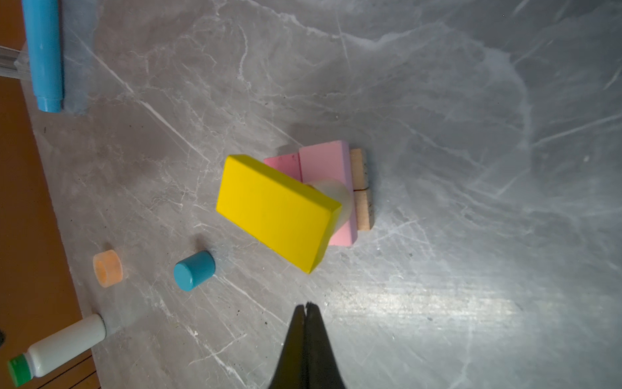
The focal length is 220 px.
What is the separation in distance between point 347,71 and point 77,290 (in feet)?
2.15

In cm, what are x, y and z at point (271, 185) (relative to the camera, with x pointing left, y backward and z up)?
(1.8, -10.0, 0.4)

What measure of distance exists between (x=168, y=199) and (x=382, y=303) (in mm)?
255

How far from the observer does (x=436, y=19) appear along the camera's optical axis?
0.12 metres

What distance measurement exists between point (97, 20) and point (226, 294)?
369 mm

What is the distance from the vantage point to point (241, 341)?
24.3cm

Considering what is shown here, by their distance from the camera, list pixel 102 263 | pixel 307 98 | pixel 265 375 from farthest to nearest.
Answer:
pixel 102 263 → pixel 265 375 → pixel 307 98

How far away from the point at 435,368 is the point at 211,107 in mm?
267

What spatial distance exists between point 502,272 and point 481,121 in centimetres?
8.1

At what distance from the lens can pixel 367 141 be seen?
15.2cm

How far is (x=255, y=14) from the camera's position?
0.575ft

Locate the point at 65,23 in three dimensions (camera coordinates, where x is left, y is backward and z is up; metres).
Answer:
(0.372, -0.322, 0.242)

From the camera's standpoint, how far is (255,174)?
0.10 metres

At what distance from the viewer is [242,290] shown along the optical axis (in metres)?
0.23

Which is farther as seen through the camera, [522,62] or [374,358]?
[374,358]

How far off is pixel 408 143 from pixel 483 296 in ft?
0.32

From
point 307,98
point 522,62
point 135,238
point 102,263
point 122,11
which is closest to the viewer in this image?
point 522,62

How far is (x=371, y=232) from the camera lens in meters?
0.16

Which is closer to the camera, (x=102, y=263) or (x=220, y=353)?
(x=220, y=353)

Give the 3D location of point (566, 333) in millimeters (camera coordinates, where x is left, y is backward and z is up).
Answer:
(-134, -122, -68)

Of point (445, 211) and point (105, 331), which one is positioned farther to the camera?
point (105, 331)

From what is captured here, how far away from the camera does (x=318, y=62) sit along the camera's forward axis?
0.16m

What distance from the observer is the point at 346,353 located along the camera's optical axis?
18.5 centimetres
